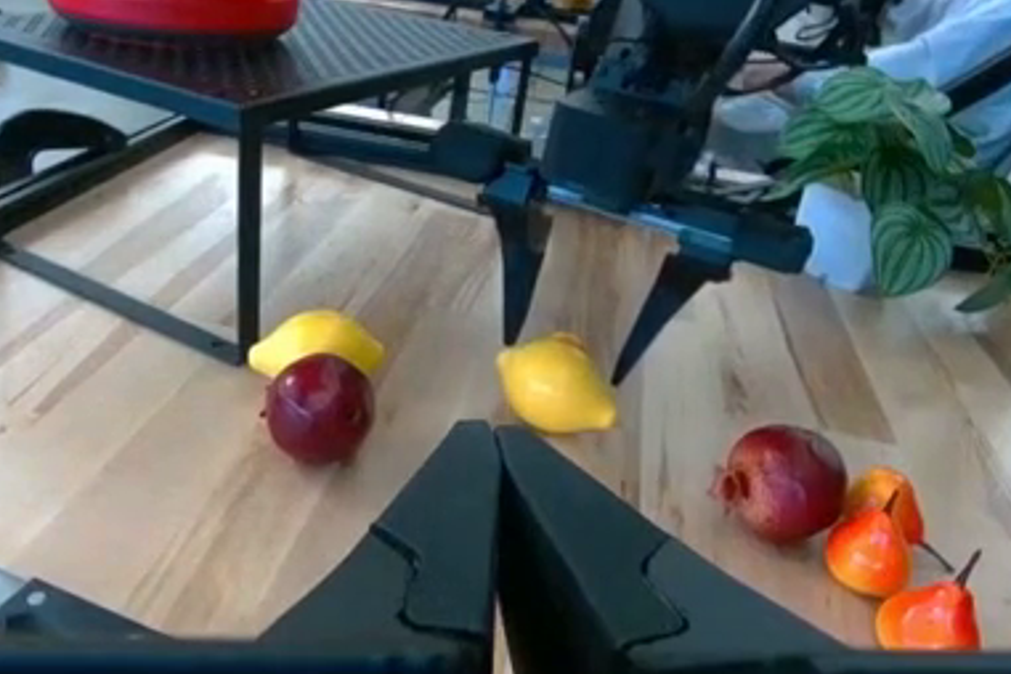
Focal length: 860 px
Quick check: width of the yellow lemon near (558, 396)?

4 cm.

